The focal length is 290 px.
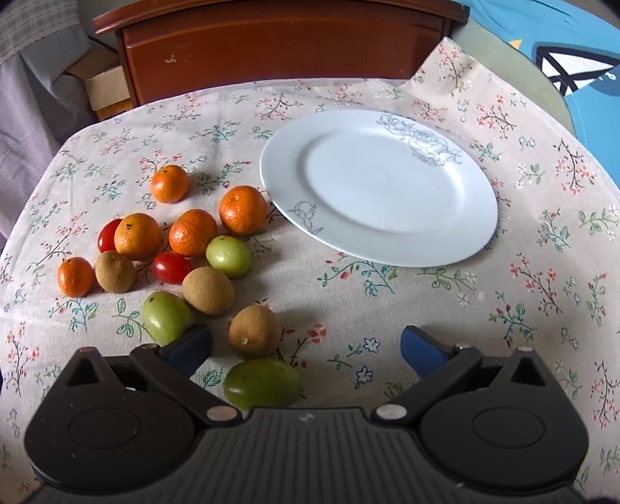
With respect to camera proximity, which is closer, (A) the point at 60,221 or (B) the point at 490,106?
(A) the point at 60,221

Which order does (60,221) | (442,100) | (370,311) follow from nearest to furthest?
(370,311), (60,221), (442,100)

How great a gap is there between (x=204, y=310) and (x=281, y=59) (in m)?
0.332

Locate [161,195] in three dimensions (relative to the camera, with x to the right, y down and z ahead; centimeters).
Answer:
(-11.3, -5.1, 20.2)

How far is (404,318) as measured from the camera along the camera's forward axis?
0.160m

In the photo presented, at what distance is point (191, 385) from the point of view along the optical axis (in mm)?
67

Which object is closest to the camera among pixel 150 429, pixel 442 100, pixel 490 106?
pixel 150 429

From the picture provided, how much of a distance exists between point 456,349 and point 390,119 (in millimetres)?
265

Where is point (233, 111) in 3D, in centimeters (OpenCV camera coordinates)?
(-8.5, -17.4, 29.9)

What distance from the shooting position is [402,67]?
1.085ft

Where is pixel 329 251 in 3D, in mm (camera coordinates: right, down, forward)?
(15, -6, 184)

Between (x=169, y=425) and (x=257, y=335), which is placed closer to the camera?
(x=169, y=425)

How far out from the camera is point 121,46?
23.9cm

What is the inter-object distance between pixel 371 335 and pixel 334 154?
164 millimetres

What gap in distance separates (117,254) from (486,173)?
33.8cm

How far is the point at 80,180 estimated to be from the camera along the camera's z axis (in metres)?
0.241

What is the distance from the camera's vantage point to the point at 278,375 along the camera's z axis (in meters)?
0.120

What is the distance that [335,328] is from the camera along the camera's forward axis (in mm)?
156

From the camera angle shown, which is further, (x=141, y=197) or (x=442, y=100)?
(x=442, y=100)

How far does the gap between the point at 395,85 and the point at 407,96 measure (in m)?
0.037

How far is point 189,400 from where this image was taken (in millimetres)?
60

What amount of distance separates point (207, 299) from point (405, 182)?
0.591 ft

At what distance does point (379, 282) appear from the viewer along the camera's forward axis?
175 millimetres
